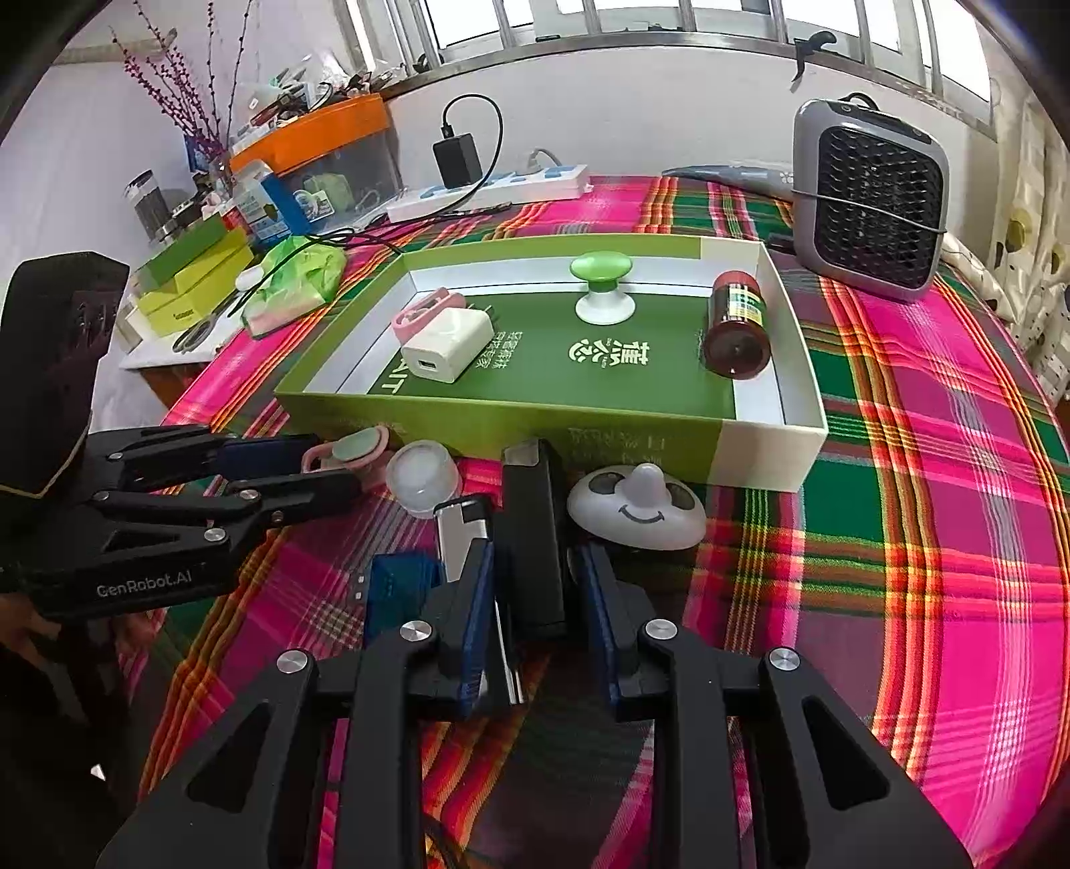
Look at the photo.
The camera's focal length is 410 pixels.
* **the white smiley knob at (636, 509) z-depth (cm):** 12
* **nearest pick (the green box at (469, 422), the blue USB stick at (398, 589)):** blue USB stick
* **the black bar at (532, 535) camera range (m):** 0.11
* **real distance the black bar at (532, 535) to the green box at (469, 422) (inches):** 2
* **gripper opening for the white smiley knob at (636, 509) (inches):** 1
